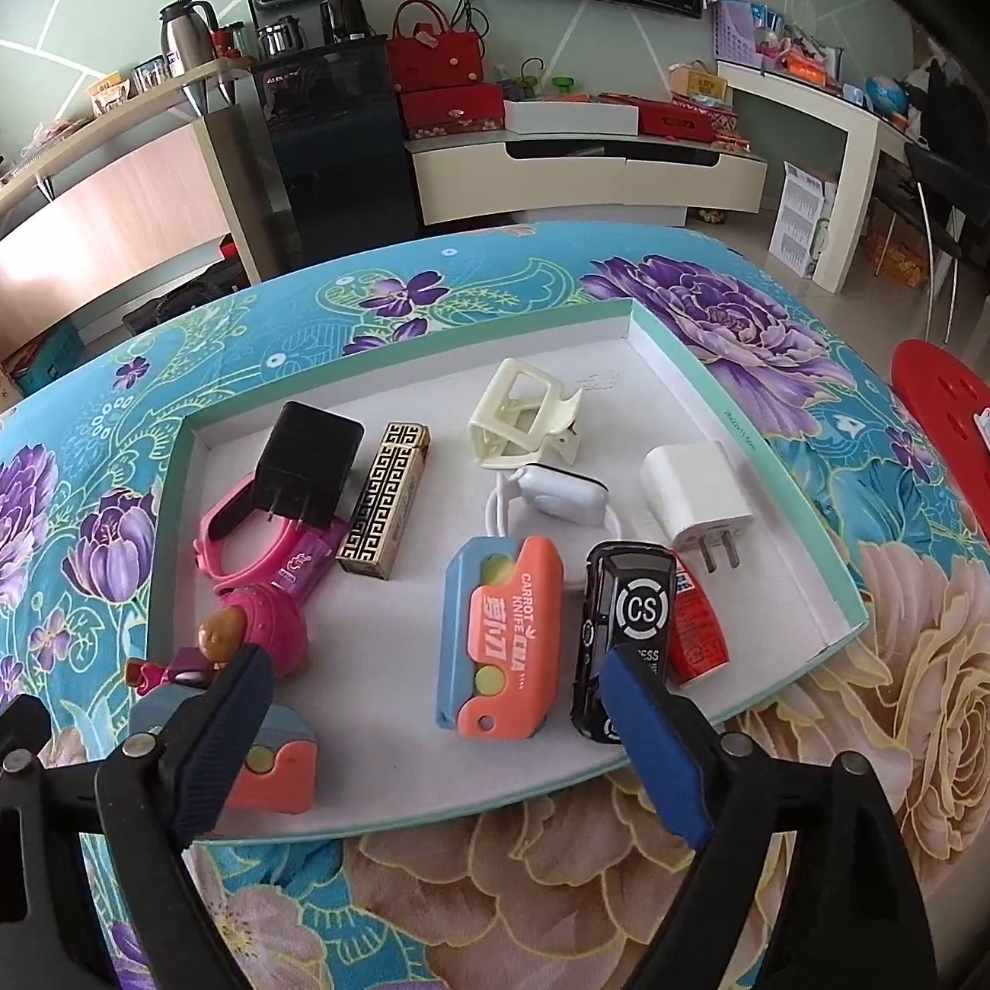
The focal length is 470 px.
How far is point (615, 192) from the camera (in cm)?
108.7
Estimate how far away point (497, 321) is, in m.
0.251
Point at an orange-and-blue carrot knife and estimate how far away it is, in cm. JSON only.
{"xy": [501, 637], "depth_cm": 14.9}
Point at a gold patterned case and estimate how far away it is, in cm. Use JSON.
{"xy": [385, 499], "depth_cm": 20.6}
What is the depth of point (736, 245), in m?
1.183
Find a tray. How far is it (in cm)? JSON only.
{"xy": [385, 673], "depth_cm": 17.8}
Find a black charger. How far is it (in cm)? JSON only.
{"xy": [301, 465], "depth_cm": 18.8}
